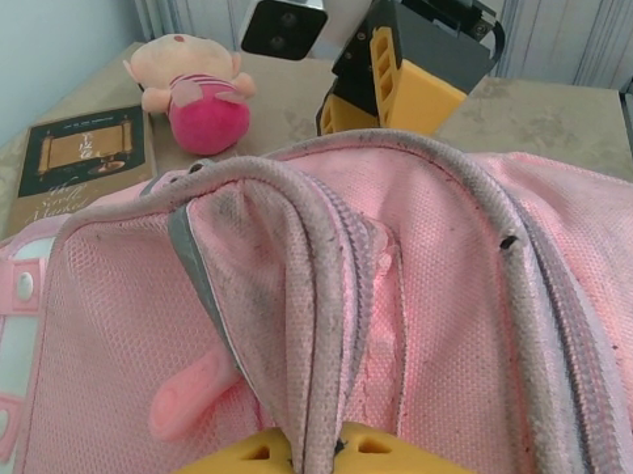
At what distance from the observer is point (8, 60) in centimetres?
66.5

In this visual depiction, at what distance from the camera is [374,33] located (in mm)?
265

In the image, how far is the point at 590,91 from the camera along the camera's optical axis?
0.662 meters

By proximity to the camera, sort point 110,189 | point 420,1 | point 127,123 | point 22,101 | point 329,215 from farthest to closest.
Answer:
point 22,101 > point 127,123 > point 110,189 > point 420,1 > point 329,215

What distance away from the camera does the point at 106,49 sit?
84.4 centimetres

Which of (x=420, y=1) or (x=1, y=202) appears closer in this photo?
(x=420, y=1)

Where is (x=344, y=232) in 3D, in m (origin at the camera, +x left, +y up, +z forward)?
(-0.005, 0.001, 0.089)

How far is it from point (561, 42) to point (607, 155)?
0.753ft

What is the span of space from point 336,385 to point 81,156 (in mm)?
558

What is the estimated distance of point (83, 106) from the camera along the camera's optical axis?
0.674 metres

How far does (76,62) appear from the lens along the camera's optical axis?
2.569 ft

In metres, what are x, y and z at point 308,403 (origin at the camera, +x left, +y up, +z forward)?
(0.001, -0.025, 0.076)

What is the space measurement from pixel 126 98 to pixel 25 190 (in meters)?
0.217

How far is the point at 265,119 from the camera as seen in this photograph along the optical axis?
24.92 inches

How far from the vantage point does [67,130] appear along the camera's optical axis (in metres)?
0.603

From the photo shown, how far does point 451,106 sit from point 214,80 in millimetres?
384

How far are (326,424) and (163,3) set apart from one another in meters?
0.898

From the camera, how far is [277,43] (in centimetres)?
29.6

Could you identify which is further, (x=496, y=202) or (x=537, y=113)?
(x=537, y=113)

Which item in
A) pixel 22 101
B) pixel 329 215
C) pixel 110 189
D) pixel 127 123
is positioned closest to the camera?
pixel 329 215

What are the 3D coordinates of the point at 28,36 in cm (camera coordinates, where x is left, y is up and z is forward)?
(38.9, 27.1, 68.9)

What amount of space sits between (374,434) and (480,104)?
0.625 meters

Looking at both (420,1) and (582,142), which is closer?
(420,1)
